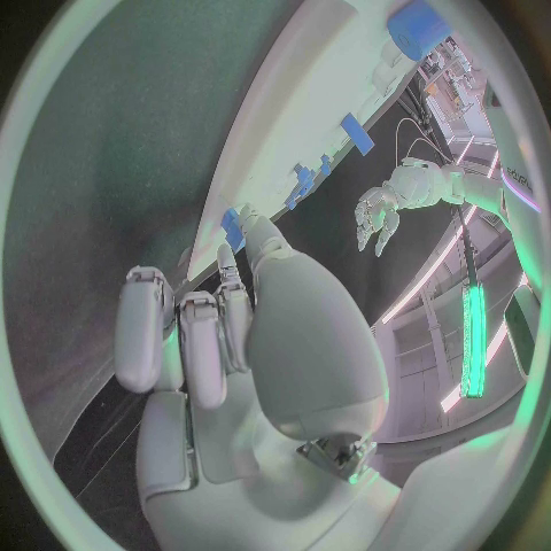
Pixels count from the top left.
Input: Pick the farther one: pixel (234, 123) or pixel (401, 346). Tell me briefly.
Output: The farther one is pixel (401, 346).
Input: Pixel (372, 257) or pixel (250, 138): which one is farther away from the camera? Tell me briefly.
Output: It's pixel (372, 257).
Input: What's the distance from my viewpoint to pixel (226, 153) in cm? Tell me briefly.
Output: 7 cm from the camera.
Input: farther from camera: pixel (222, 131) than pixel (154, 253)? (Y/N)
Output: N
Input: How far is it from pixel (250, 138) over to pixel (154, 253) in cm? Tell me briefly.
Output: Looks like 8 cm.
